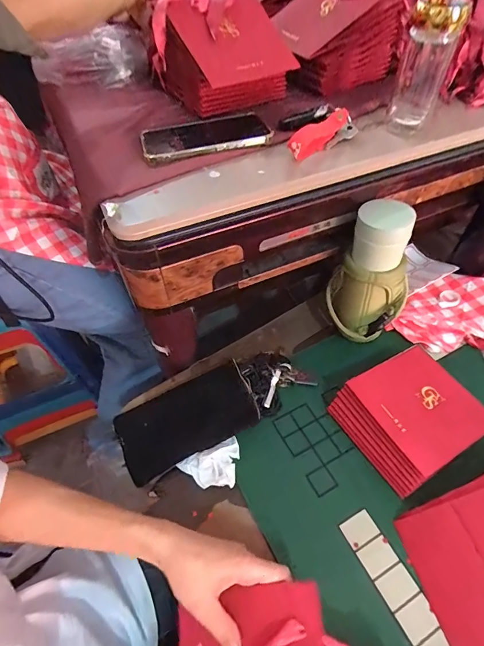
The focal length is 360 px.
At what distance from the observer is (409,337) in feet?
1.91

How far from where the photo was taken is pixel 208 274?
1.437ft

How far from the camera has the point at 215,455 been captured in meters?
0.47

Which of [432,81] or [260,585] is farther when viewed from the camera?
[432,81]

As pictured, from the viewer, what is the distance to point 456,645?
0.35 m

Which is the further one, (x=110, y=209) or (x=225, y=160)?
(x=225, y=160)

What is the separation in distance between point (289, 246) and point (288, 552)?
0.37 metres

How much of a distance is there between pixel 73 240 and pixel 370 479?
0.60 metres

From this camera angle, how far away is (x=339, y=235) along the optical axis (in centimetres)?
49.5

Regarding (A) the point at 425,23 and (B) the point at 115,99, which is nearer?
(A) the point at 425,23

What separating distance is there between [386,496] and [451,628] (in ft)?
0.43

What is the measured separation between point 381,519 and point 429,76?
536 millimetres

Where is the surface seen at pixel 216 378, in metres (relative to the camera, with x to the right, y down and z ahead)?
(-0.037, 0.081, 0.526)

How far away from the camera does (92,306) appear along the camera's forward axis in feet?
2.04

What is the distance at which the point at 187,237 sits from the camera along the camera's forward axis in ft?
1.27

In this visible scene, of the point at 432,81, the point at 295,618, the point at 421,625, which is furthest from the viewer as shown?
the point at 432,81

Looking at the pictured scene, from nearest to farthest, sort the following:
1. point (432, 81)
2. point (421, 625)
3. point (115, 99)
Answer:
point (421, 625), point (432, 81), point (115, 99)

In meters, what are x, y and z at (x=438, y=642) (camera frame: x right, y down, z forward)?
(0.198, 0.322, 0.361)

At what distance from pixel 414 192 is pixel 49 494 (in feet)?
1.91

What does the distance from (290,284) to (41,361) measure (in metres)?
0.97

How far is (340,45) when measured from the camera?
49.2 centimetres

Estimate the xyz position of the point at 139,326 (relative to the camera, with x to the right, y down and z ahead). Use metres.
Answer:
(-0.197, 0.007, 0.687)

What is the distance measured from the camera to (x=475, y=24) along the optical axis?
1.674ft
